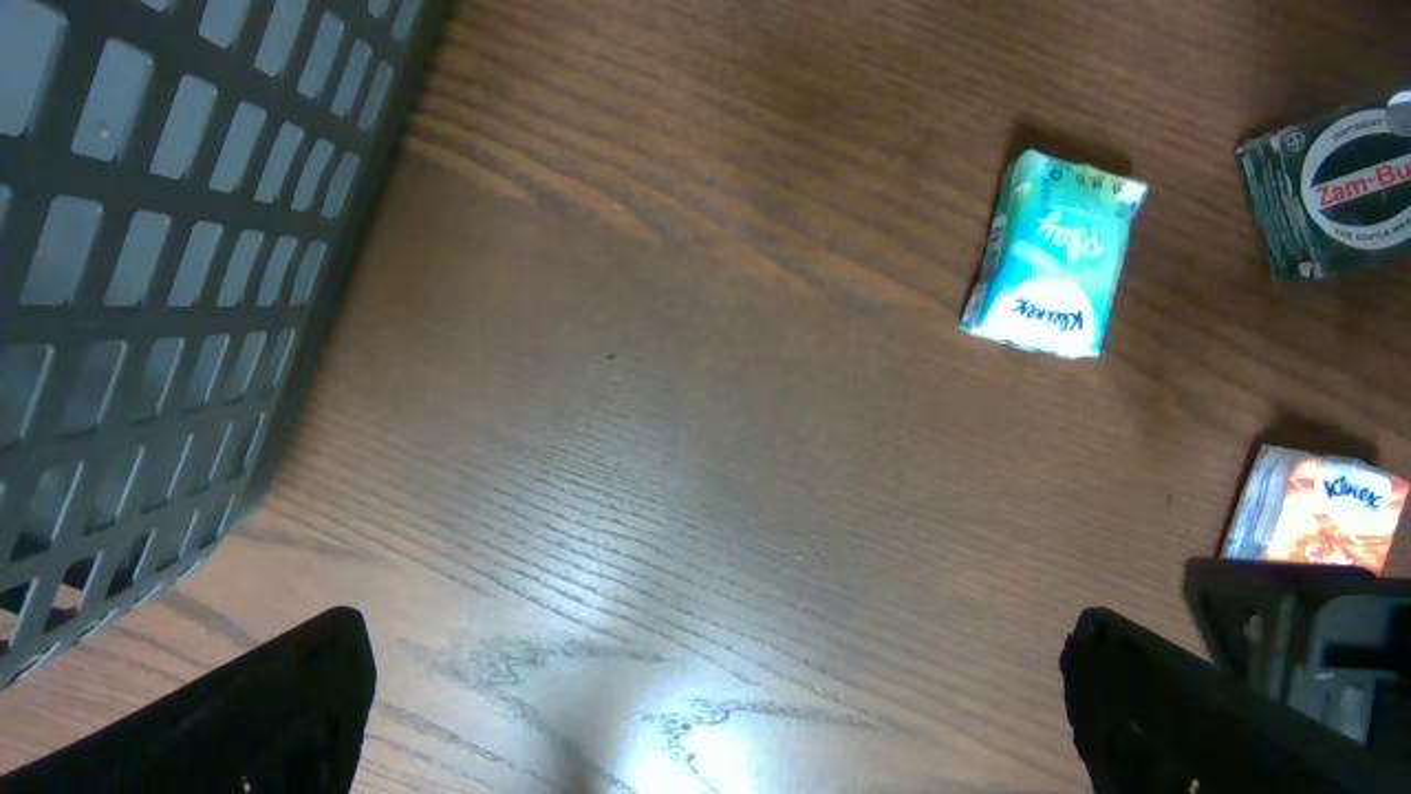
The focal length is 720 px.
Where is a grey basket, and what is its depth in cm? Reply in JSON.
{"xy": [203, 117], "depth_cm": 18.2}
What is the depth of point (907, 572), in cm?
33.0
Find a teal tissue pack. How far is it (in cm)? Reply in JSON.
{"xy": [1061, 230], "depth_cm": 28.2}
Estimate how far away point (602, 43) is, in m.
0.32
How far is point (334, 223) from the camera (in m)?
0.28
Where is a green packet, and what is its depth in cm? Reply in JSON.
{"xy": [1326, 168], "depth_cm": 28.6}
